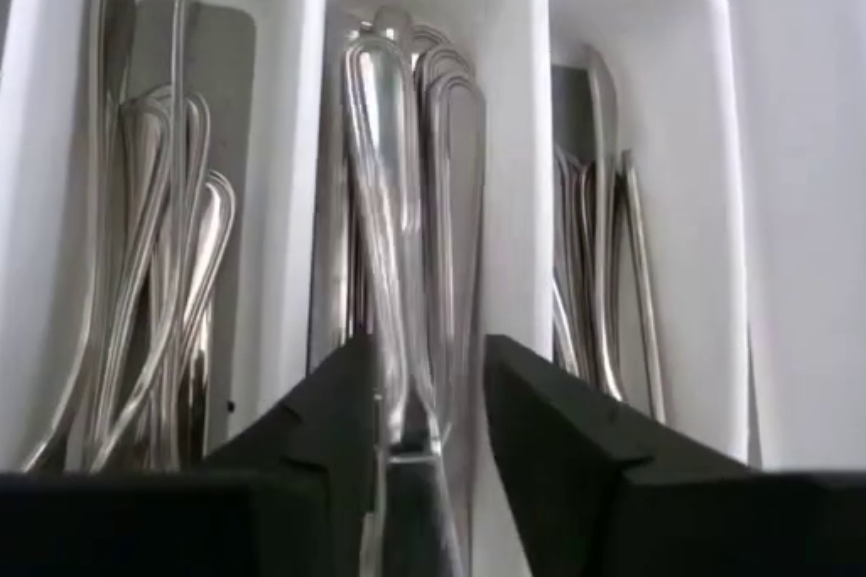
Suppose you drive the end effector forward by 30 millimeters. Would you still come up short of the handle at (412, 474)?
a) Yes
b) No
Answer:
b)
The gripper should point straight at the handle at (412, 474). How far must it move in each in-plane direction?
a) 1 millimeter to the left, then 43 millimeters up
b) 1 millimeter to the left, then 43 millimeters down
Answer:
b)
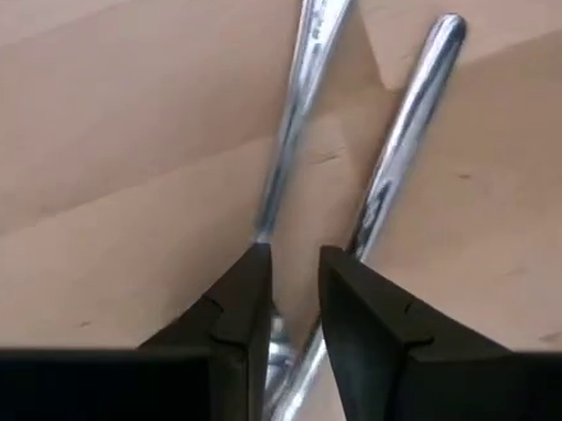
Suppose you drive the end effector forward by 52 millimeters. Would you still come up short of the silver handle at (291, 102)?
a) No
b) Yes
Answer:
a)
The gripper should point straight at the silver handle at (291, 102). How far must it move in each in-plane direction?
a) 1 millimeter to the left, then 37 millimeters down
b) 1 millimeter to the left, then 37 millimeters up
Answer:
b)
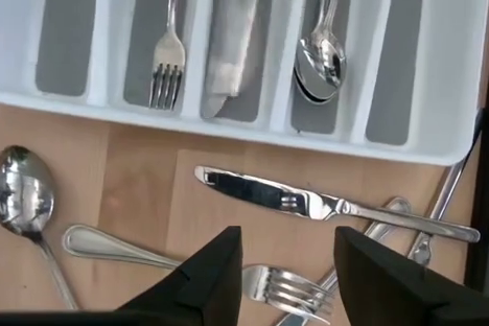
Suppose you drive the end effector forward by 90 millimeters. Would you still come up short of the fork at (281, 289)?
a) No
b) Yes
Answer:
b)
